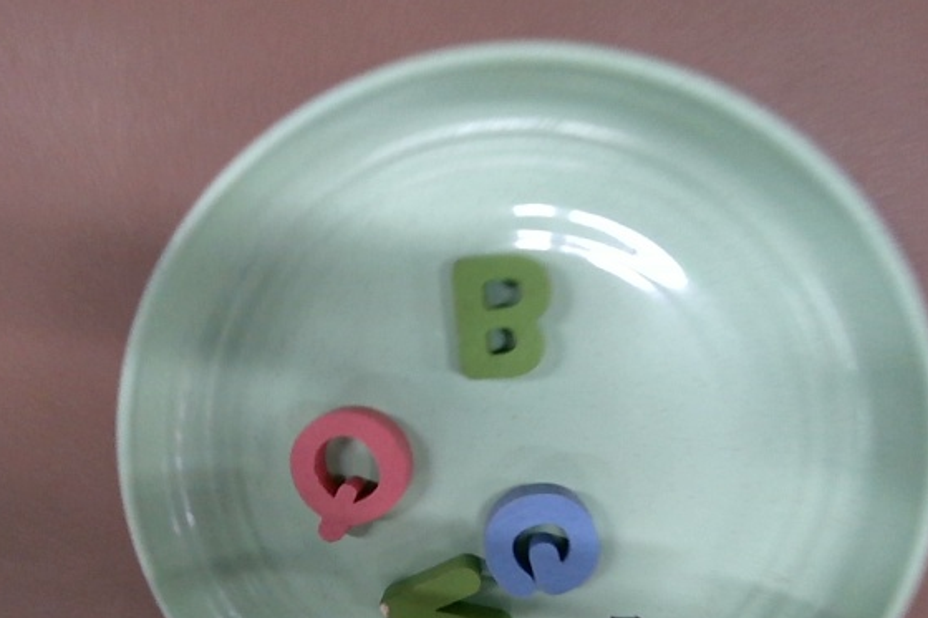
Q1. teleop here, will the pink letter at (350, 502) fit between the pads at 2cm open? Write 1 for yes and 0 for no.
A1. 0

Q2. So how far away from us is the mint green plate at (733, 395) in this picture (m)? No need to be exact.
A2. The mint green plate at (733, 395) sits about 0.17m away.

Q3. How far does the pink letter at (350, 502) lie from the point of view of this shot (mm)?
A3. The depth is 177mm.

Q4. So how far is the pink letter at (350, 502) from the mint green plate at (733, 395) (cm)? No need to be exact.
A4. ~11cm

